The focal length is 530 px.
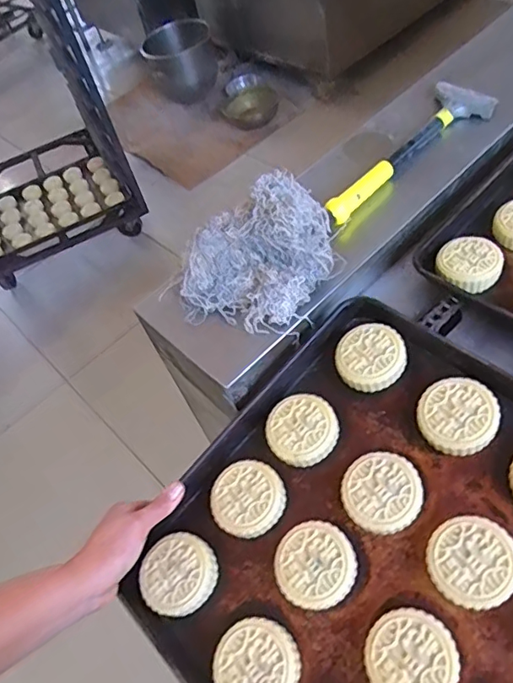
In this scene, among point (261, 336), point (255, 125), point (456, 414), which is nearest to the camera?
point (456, 414)

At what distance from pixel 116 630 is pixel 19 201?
161.3 centimetres

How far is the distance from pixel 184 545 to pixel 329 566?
142 mm

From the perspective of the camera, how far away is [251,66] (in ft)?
8.75

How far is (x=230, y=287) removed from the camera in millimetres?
617

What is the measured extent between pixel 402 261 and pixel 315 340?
0.602 feet

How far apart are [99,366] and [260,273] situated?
1.25 meters

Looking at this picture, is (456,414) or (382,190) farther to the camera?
(382,190)

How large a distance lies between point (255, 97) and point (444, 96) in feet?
6.40

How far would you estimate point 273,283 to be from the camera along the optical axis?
585 millimetres

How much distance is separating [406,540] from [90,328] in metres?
1.47

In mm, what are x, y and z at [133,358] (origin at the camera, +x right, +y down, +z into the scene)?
(-410, 58, 1785)

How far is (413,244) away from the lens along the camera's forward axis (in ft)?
2.26

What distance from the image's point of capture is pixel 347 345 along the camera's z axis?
0.57 m

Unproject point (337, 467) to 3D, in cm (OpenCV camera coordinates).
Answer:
(8.2, 12.6, 53.5)

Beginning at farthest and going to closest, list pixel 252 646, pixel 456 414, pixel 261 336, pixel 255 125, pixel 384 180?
pixel 255 125 → pixel 384 180 → pixel 261 336 → pixel 456 414 → pixel 252 646

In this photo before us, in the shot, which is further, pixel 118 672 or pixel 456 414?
pixel 118 672

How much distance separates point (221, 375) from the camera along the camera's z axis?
1.971 ft

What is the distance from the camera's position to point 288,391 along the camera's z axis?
59.1 centimetres

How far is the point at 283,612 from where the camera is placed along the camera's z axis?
481mm

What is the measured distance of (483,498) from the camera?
0.48 meters

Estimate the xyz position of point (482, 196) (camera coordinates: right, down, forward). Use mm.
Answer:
(285, -184, 674)
